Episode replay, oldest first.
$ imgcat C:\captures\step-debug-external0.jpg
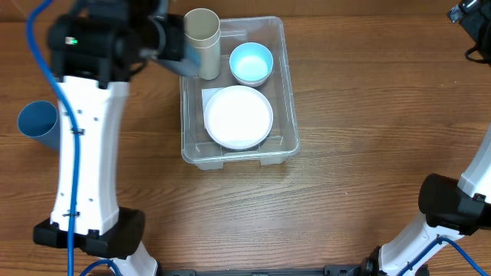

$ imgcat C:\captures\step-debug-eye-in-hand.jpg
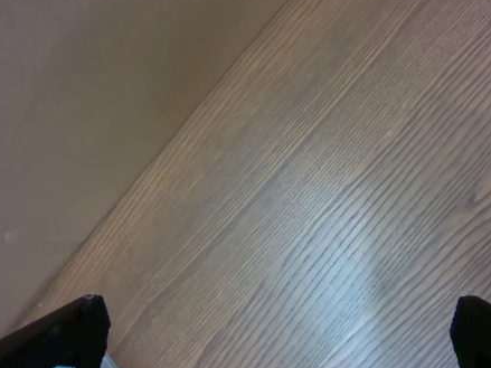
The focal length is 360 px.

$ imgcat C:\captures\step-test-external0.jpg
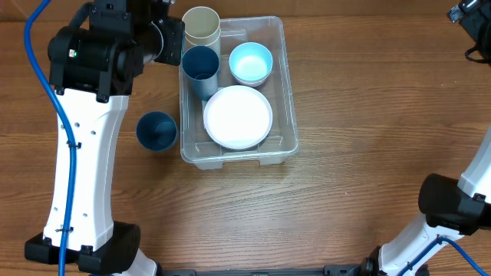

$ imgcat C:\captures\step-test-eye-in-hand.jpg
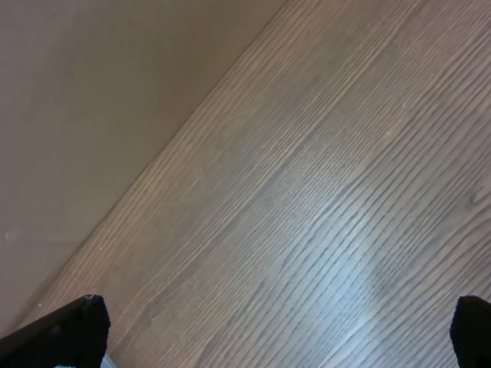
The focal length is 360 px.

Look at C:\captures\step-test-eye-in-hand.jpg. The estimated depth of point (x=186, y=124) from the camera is 568 mm.
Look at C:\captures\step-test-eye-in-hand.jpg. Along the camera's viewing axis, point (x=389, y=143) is 448 mm out.
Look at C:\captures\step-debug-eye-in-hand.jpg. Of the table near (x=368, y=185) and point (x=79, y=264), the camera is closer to the table near (x=368, y=185).
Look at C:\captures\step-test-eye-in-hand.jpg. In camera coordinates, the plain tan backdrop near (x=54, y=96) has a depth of 397 mm.
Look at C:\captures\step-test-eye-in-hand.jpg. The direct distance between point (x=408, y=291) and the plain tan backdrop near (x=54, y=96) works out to 446 mm.
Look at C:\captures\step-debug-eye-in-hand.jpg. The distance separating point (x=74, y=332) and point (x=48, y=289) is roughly 602 mm.
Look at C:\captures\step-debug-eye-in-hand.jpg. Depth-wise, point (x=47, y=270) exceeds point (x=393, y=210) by 148 mm.
